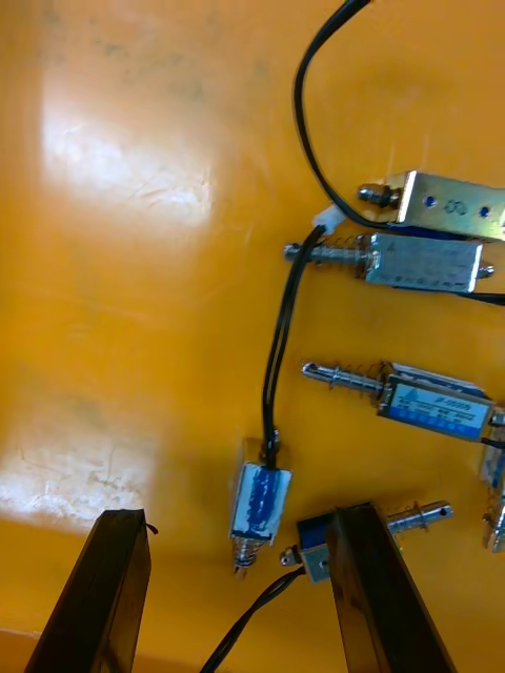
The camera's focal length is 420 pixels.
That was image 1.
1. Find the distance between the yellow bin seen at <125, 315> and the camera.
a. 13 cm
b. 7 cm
a
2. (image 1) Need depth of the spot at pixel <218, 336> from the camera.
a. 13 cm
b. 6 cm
a
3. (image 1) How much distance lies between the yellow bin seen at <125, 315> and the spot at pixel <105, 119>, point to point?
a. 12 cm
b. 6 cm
b
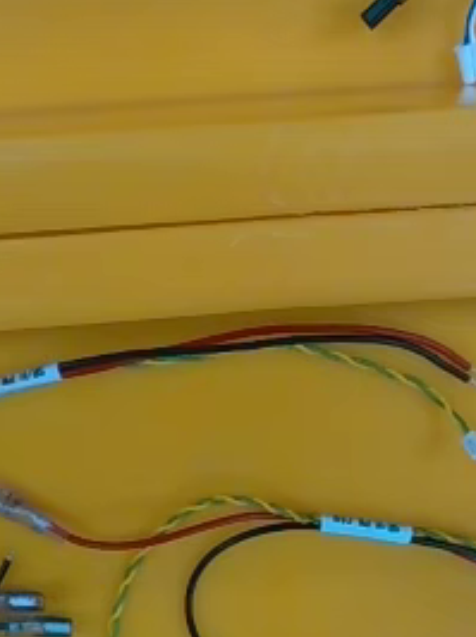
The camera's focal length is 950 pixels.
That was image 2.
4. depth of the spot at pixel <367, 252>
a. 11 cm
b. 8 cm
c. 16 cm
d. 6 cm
c
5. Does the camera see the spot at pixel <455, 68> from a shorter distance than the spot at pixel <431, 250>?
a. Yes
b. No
b
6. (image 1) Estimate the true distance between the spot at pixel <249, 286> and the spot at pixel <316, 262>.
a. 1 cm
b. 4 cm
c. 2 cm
c
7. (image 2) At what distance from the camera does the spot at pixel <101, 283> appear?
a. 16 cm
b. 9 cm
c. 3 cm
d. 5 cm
a
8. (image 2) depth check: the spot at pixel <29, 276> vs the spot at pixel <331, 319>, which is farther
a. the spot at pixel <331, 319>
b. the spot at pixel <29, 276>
a
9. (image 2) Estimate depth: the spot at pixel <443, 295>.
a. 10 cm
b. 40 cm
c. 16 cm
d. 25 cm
c
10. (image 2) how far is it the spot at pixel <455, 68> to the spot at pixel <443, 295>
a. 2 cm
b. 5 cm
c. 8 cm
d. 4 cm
c
